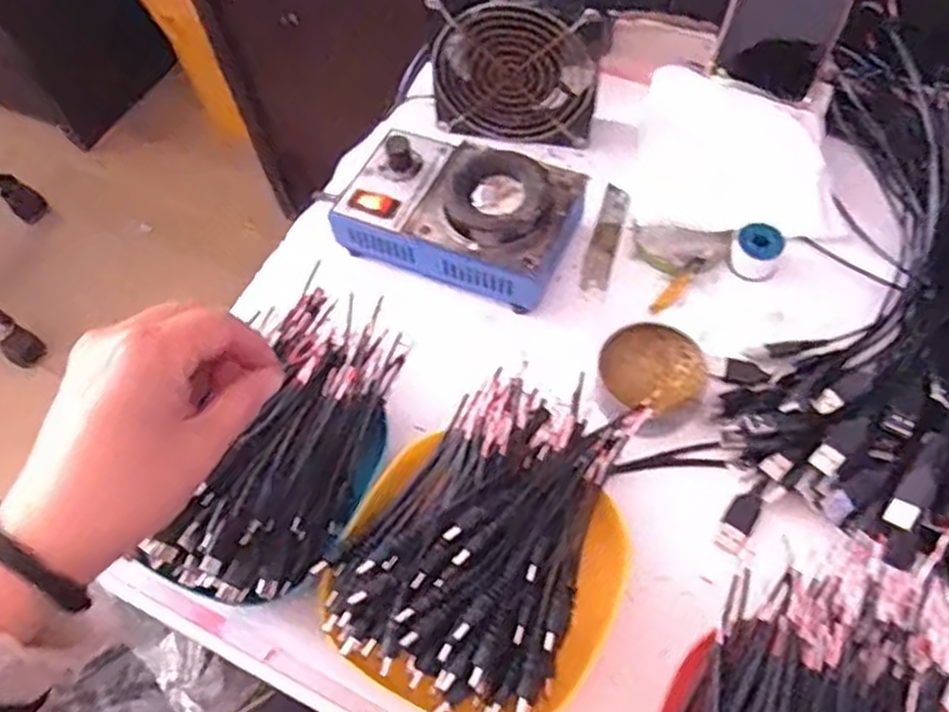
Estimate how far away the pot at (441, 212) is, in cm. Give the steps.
Edge pixels: (355, 175), (565, 248)
Real size: about 14.8 cm
Size in pixels = sqrt((565 - 355)^2 + (248 - 175)^2) = 222 px
Focal length: about 760 px
Distance = focal length * real size / size in pixels = 760 * 14.8 / 222 = 50.7 cm
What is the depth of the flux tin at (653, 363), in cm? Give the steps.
Edge pixels: (597, 368), (708, 368)
Real size: about 6.7 cm
Size in pixels = 708 - 597 = 111 px
Distance = focal length * real size / size in pixels = 760 * 6.7 / 111 = 45.9 cm
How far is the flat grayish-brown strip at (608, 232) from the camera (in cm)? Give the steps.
Edge pixels: (619, 188), (589, 293)
Real size: about 7.6 cm
Size in pixels = sqrt((619 - 589)^2 + (293 - 188)^2) = 109 px
Distance = focal length * real size / size in pixels = 760 * 7.6 / 109 = 53.0 cm
